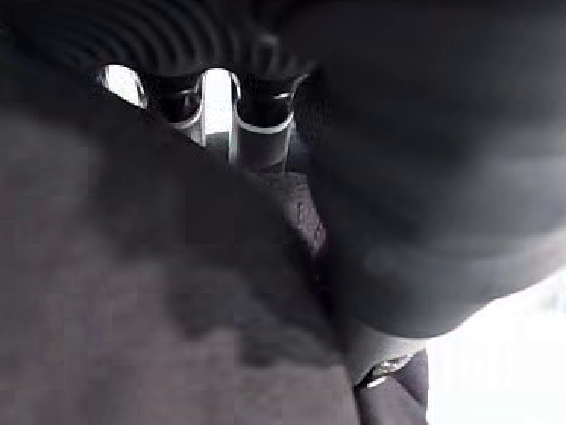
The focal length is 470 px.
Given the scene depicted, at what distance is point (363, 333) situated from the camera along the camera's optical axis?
0.344 ft

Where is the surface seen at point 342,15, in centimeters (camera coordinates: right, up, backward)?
(0.7, 2.5, -6.8)

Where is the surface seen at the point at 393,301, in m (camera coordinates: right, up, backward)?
(0.022, -0.018, -0.094)

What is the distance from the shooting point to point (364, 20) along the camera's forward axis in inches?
2.61

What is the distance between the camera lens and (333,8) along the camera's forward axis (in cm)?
6.8

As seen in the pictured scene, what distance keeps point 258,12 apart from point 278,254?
5.4cm

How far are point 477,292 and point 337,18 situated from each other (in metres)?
0.053

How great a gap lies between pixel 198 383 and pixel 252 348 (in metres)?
0.015

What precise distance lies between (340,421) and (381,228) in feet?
0.158

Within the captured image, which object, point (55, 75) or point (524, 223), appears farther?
point (55, 75)

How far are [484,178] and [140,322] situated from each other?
78 mm

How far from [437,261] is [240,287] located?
4.2 centimetres

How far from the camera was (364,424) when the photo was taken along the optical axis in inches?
4.55

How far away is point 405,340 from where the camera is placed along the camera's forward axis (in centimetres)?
10.4

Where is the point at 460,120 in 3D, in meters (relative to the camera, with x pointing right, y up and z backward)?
(0.023, 0.011, -0.068)

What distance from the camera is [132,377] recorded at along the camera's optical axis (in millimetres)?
86

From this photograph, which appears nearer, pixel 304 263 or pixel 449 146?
pixel 449 146

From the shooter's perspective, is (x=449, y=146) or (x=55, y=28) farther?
(x=55, y=28)

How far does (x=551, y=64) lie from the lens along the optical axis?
0.062 m

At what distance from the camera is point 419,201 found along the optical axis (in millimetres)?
77

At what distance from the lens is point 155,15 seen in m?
0.093
